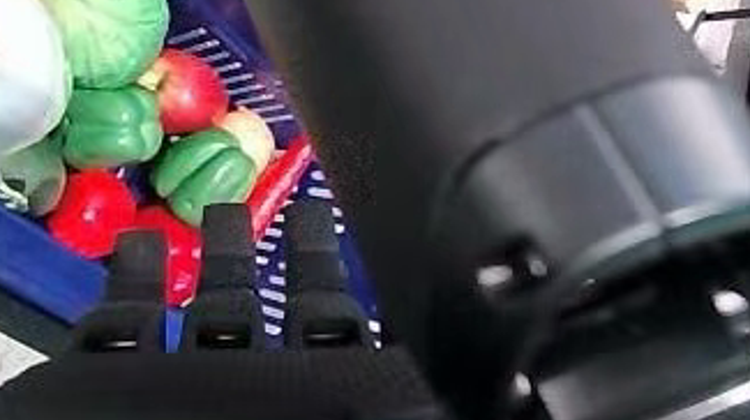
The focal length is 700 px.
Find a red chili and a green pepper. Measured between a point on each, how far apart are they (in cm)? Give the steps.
Red chili: pixel (95, 213), depth ≈ 49.9 cm
Green pepper: pixel (206, 169), depth ≈ 53.8 cm
Difference across the image ≈ 8.0 cm
Depth difference = 53.8 − 49.9 = 3.9 cm
Total distance = √(difference across the image² + depth difference²) = √(8.0² + 3.9²) = 8.9 cm
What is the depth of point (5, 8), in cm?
20.7
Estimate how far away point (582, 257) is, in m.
0.050
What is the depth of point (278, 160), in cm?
58.4
